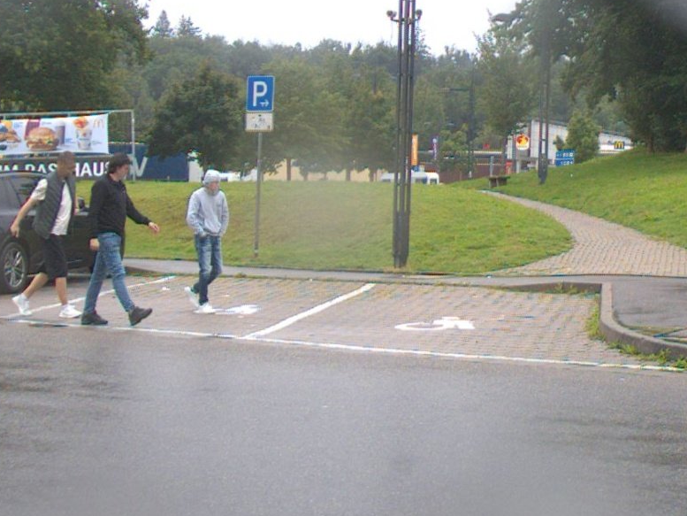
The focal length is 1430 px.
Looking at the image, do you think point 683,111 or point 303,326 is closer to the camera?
point 303,326

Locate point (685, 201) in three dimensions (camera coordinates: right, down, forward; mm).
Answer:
(7495, -1157, 30753)

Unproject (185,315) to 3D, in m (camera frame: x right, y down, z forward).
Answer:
(-1.87, 0.65, 17.48)

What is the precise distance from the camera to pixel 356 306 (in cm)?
1790

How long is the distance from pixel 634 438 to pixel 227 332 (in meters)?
7.62

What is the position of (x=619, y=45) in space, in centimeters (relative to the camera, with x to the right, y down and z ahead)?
(957, -703, 4878)

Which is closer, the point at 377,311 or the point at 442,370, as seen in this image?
the point at 442,370

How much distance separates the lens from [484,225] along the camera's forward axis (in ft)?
86.4

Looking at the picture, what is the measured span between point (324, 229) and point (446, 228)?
2.83m

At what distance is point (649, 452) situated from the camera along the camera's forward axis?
7.82 m

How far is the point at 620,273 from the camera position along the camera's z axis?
2032 centimetres

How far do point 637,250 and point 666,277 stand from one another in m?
4.39

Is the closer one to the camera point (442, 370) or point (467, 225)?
point (442, 370)

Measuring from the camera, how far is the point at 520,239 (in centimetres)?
2500

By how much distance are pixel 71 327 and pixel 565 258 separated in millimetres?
9420

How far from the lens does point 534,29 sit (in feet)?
149

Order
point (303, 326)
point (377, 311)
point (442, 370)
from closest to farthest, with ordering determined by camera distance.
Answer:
point (442, 370), point (303, 326), point (377, 311)

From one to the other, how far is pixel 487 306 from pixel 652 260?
567 centimetres

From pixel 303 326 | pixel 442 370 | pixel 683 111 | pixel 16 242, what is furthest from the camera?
pixel 683 111

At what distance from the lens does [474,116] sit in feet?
246

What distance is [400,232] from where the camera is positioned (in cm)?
2330

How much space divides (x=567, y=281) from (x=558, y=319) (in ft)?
10.3

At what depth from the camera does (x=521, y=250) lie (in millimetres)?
24186
